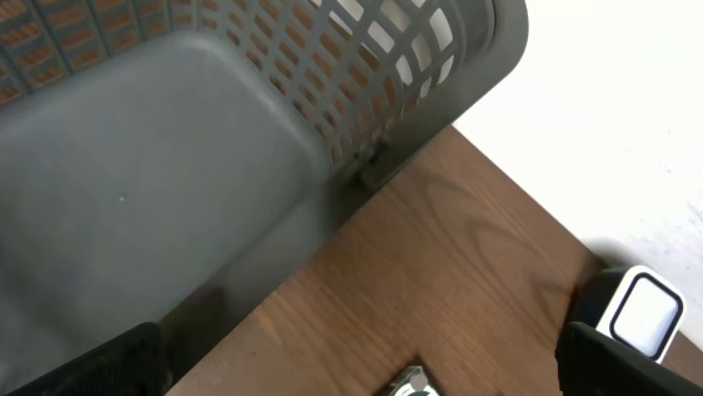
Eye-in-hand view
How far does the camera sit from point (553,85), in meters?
Around 0.432 meters.
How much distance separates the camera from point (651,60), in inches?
The depth is 14.1 inches.
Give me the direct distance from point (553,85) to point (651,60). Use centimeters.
Around 9.1 centimeters.
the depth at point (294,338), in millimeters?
Roughly 392 millimeters from the viewpoint.
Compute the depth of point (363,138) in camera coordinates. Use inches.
Depth: 13.7 inches.
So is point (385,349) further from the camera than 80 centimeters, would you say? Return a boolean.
false
